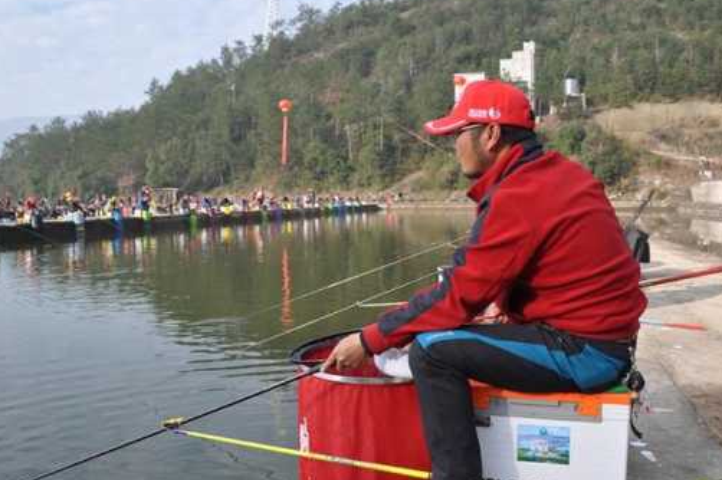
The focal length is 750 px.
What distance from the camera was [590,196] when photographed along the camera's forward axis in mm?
2953

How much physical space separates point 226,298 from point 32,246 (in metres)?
15.9

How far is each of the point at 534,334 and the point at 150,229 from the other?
108ft

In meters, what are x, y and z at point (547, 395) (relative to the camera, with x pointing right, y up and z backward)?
(0.75, -0.63, -3.06)

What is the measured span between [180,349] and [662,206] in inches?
2428

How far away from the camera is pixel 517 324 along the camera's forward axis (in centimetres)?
308

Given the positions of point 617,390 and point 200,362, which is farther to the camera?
point 200,362

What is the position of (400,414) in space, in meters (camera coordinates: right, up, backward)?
(0.17, -0.74, -3.16)

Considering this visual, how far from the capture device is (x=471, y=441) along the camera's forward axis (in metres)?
2.97

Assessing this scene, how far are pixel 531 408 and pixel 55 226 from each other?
2754 centimetres

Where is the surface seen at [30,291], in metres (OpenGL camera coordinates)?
(-6.20, -0.96, -13.80)

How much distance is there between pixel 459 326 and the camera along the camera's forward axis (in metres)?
2.96

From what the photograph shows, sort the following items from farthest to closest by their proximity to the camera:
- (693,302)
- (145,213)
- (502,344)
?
(145,213) > (693,302) > (502,344)

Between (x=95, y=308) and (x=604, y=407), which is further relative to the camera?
(x=95, y=308)

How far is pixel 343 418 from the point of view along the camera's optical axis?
3188 mm

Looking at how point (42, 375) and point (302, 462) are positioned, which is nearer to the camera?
point (302, 462)

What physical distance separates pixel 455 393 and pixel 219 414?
11.1 feet

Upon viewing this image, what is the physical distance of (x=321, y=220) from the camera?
4944cm

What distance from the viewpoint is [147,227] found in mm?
34007

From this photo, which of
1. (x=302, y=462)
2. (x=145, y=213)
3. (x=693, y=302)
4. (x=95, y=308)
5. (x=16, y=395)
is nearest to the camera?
(x=302, y=462)

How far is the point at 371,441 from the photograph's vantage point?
316 centimetres

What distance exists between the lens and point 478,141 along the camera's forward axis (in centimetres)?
316

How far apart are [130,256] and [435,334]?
64.2 ft
